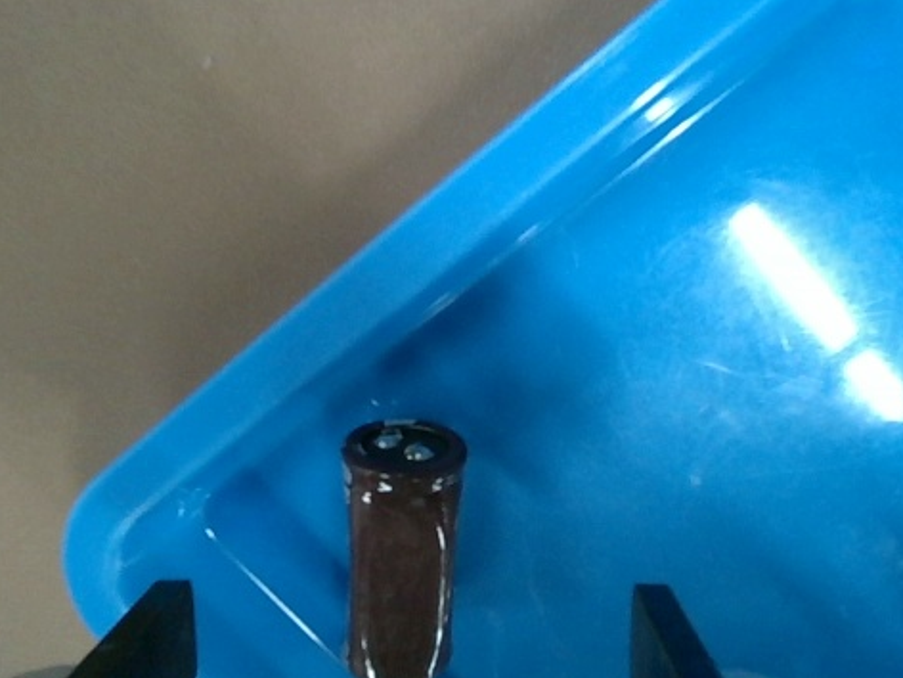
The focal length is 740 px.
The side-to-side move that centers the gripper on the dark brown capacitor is 0.3 centimetres to the left.
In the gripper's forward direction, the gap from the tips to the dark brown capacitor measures 0.6 centimetres.
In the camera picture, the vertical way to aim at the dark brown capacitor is up.
